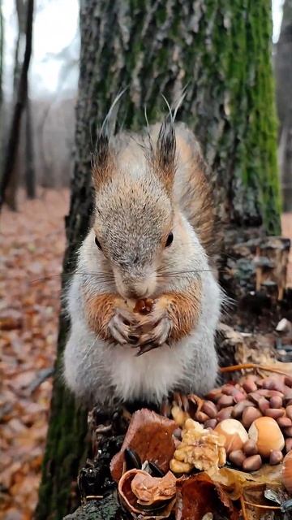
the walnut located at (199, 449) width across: 2.8 centimeters
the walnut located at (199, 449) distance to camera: 40.7 centimeters
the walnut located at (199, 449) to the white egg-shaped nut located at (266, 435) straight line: 3.9 centimeters
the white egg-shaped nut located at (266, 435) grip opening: 1.5 centimeters
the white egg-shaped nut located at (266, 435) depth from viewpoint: 41.8 centimeters
